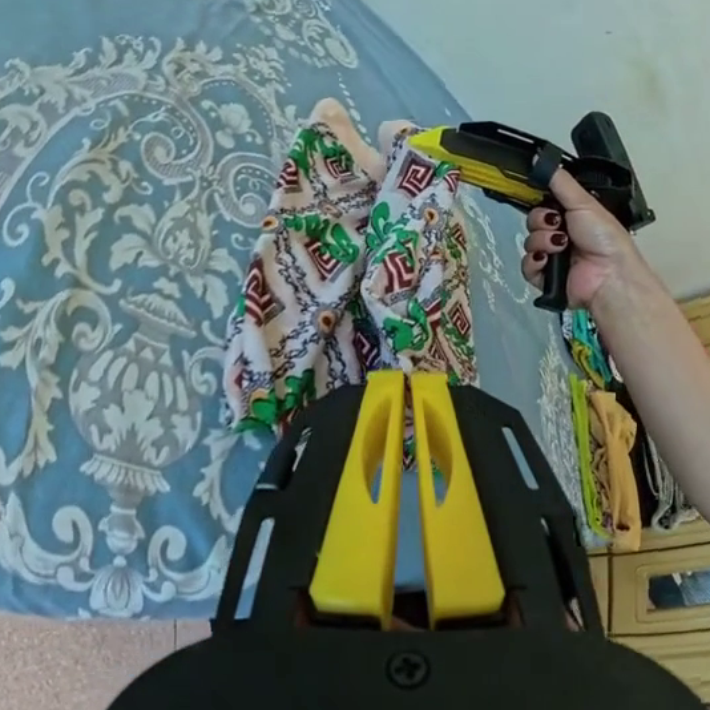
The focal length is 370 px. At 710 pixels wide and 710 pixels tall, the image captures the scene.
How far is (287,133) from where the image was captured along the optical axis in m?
0.410

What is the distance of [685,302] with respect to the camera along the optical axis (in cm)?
163.3

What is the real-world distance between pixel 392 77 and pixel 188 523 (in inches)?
34.45

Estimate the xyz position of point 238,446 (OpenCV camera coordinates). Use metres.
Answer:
(-0.084, 0.063, 0.256)

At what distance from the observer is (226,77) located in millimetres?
359

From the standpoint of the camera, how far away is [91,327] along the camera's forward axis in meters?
0.208

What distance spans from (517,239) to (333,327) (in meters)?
0.888

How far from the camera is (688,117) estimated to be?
80.0cm

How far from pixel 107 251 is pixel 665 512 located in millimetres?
1631

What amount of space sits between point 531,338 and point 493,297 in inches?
7.05

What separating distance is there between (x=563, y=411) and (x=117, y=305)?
0.939 meters

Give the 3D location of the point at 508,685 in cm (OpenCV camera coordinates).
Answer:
(2.1, 4.8, 3.8)

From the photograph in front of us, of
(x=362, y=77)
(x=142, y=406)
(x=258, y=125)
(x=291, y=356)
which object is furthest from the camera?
(x=362, y=77)

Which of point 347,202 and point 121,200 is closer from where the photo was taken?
point 121,200

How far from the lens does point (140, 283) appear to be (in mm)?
242

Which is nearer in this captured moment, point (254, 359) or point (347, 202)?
point (254, 359)

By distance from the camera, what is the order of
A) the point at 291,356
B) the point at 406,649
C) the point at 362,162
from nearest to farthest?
1. the point at 406,649
2. the point at 291,356
3. the point at 362,162

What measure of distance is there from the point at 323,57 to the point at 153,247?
50.8 centimetres

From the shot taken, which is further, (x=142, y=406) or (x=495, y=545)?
(x=142, y=406)

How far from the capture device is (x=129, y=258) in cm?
24.1

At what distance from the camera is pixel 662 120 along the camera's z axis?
85.1cm

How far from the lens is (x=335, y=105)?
0.442 m

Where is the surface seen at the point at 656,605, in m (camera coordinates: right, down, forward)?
(1.544, 1.301, 1.236)
